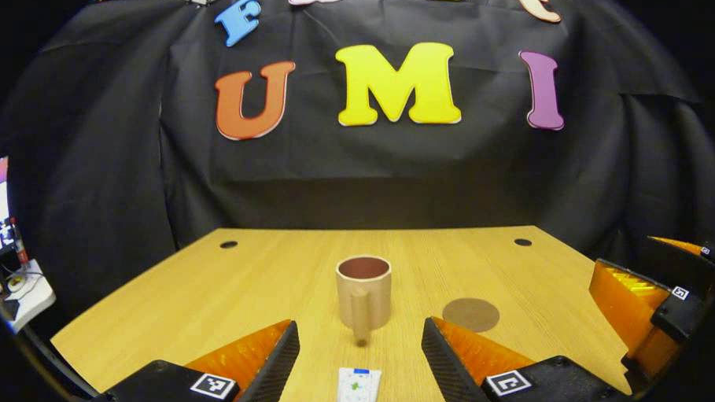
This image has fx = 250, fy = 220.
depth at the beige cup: 32.4 centimeters
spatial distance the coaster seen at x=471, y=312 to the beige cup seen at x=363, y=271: 17.1 centimeters
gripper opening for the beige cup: 6.1 centimeters
